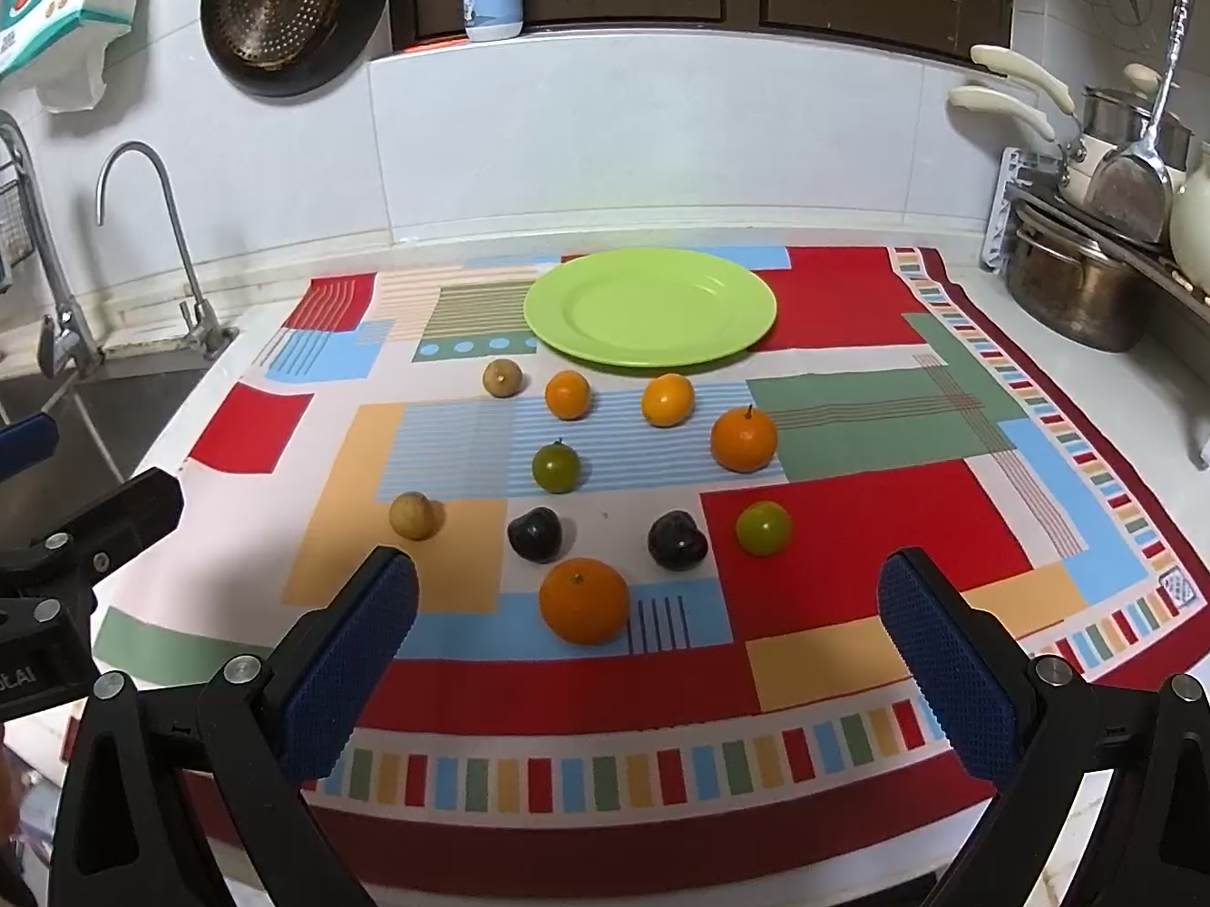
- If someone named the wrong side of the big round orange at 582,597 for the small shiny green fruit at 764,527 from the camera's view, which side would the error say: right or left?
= left
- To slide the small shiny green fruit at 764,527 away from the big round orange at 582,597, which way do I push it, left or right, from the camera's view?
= right
